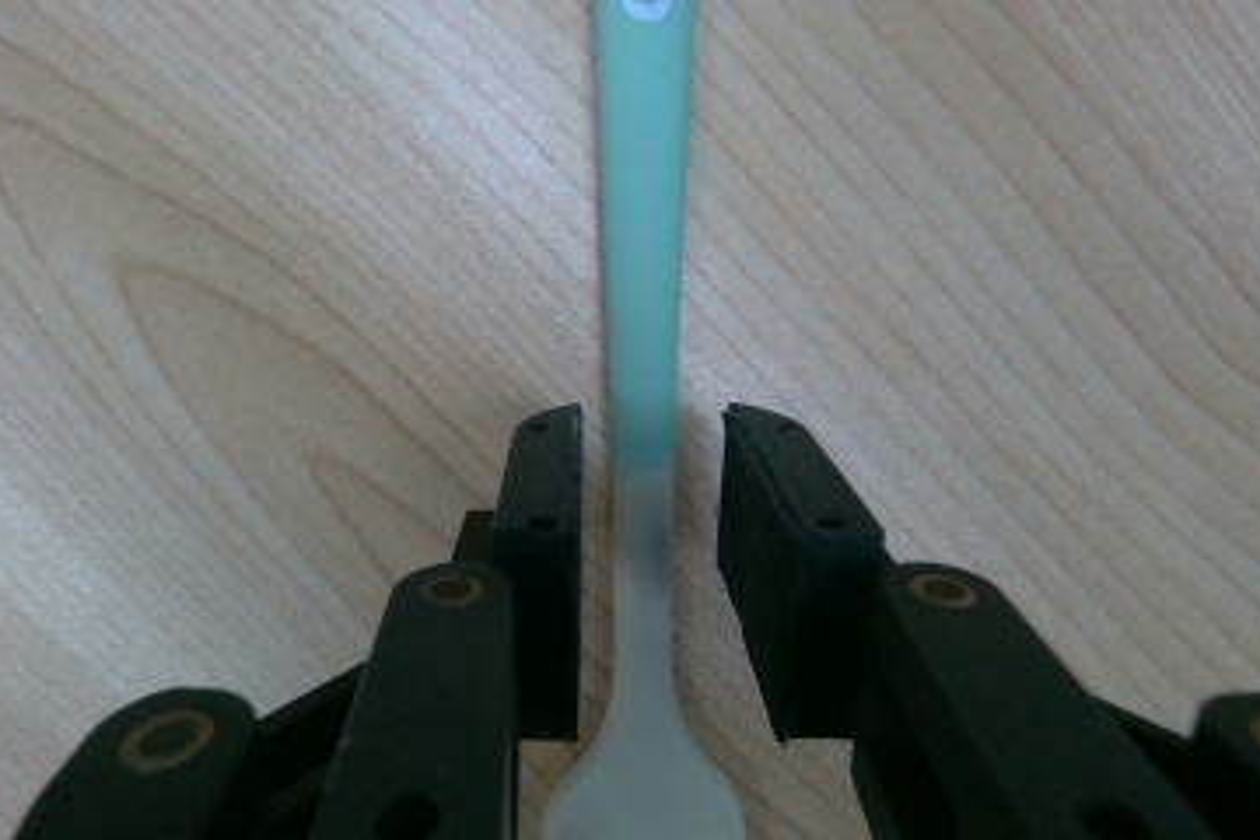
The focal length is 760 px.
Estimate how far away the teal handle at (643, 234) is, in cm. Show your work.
Real span ≈ 1.2 cm
Opposite edges: (603, 234), (680, 234)
Span in pixels = 680 - 603 = 77 px
Distance = focal length * real span / span in pixels = 760 * 1.2 / 77 = 11.8 cm
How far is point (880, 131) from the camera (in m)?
0.120
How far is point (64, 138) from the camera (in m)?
0.110
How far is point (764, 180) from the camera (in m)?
0.119
